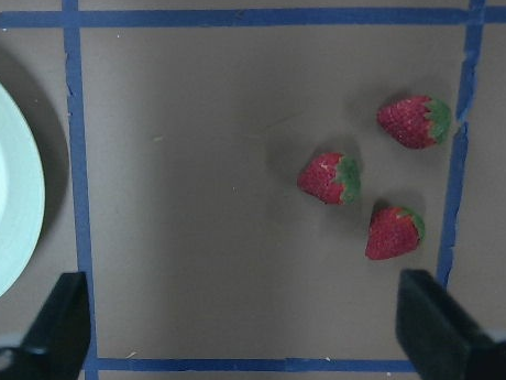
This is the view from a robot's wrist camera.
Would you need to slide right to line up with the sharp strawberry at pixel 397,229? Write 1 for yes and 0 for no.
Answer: 1
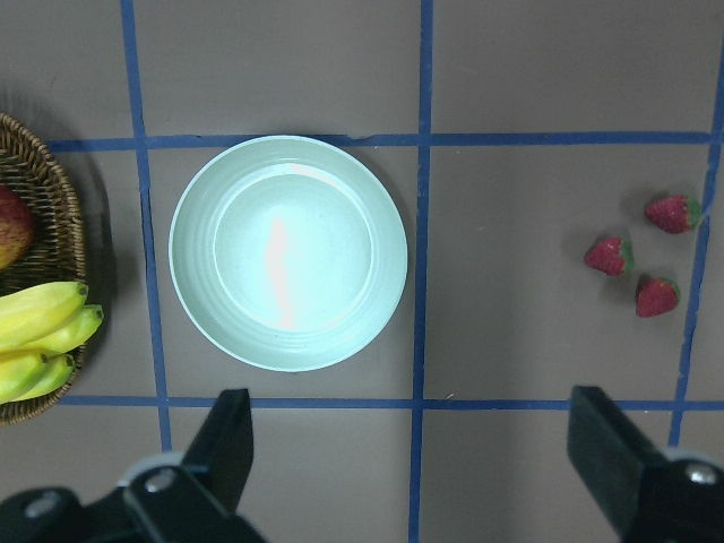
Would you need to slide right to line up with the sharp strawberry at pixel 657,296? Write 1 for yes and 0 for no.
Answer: 1
